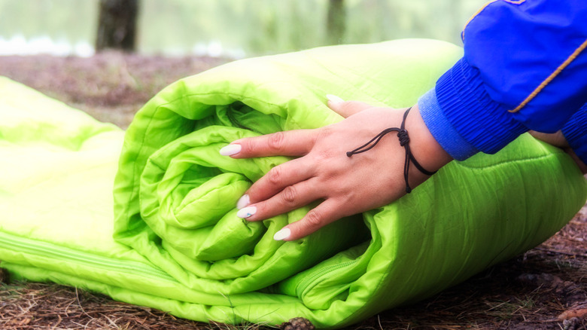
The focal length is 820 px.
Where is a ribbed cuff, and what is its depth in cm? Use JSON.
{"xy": [474, 111], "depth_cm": 69.7}
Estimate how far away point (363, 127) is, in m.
0.728
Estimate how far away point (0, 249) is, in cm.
89.6
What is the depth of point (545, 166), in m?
0.923
